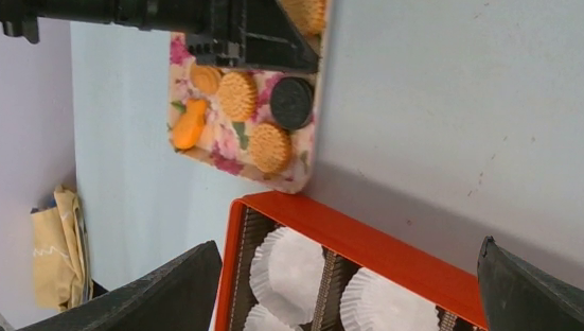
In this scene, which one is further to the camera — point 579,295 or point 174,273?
point 174,273

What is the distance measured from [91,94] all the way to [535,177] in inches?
23.81

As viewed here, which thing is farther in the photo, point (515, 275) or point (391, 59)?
point (391, 59)

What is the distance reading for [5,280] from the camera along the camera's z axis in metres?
0.798

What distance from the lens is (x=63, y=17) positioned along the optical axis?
31.2cm

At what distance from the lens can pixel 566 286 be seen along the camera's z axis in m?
0.096

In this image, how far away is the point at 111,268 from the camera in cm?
71.1

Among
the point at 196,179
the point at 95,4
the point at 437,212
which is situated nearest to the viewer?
the point at 95,4

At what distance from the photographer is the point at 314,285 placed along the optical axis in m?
0.418

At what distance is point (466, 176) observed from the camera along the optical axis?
318mm

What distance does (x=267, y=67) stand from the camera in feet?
1.204

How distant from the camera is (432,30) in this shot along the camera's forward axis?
12.91 inches

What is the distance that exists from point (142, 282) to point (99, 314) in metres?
0.019

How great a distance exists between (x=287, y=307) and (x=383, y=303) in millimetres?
111

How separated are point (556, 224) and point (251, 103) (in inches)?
11.17

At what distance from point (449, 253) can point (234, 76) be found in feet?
0.845

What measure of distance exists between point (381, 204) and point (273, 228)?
12.2 cm

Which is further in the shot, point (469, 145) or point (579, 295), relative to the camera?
point (469, 145)

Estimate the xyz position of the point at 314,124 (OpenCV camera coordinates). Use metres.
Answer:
(0.021, -0.035, 0.405)

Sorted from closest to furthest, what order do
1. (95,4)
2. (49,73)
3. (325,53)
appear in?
(95,4), (325,53), (49,73)

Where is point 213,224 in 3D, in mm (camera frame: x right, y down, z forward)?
(-87, 67, 530)

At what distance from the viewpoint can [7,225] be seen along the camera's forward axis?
30.20 inches

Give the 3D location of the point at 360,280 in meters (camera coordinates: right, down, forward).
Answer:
(0.057, 0.095, 0.369)
